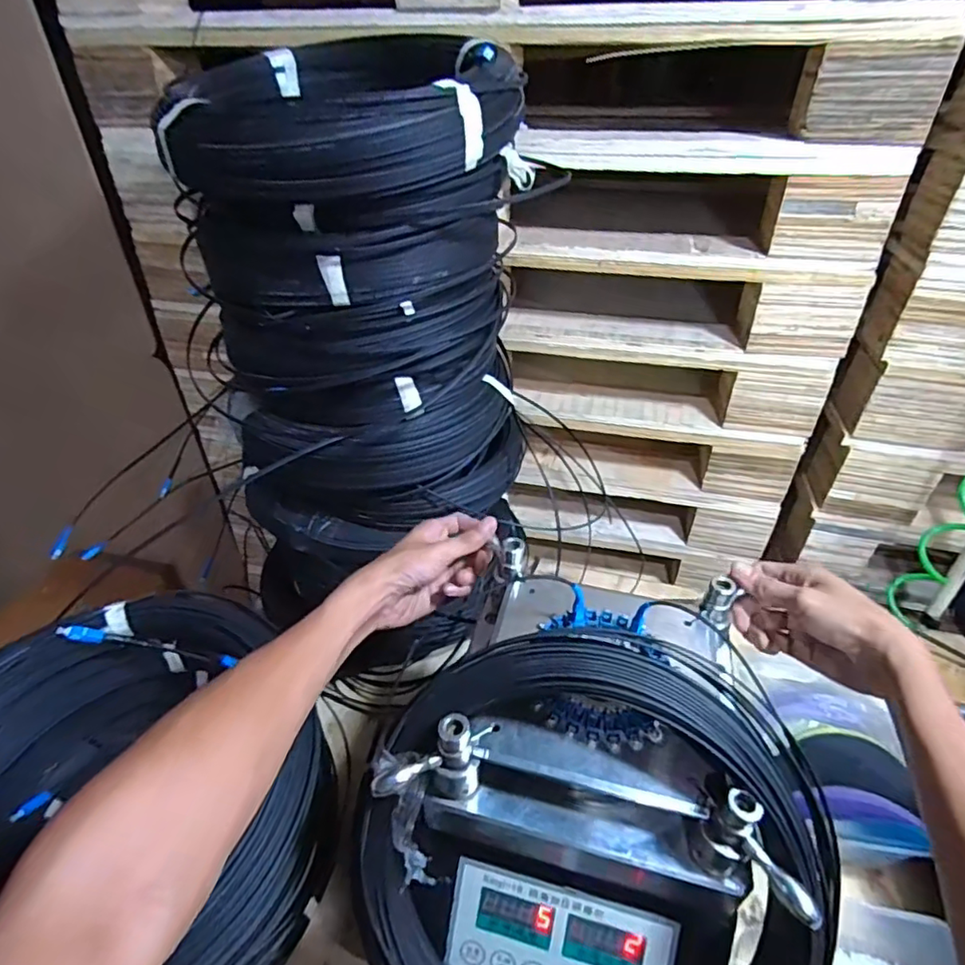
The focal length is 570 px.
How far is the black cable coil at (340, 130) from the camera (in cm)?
53.2
